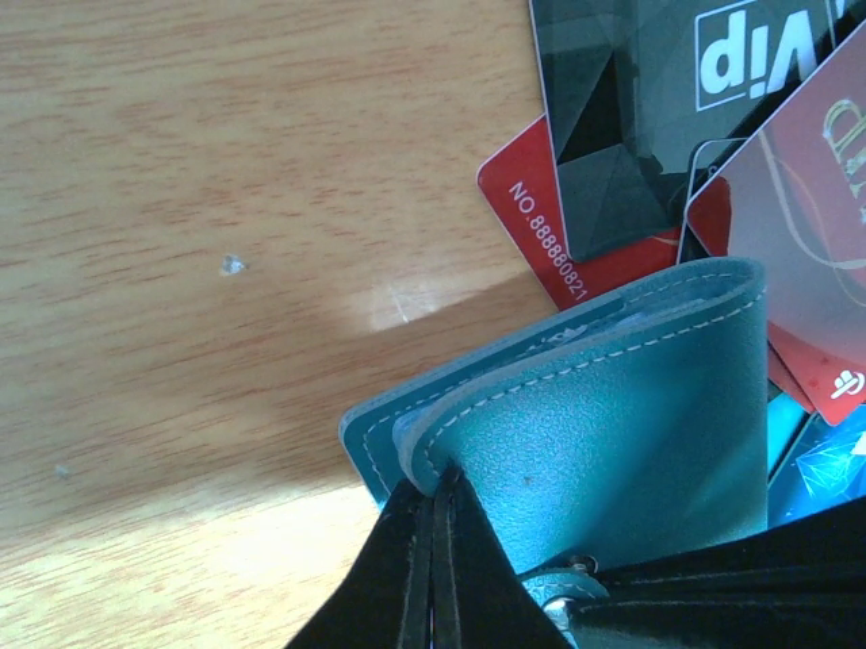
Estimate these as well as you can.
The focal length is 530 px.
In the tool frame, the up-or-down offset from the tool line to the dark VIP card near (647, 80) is 2.8 inches up.
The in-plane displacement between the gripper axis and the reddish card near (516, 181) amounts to 0.5 inches to the right and 2.2 inches up.
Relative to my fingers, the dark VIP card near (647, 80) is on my right.
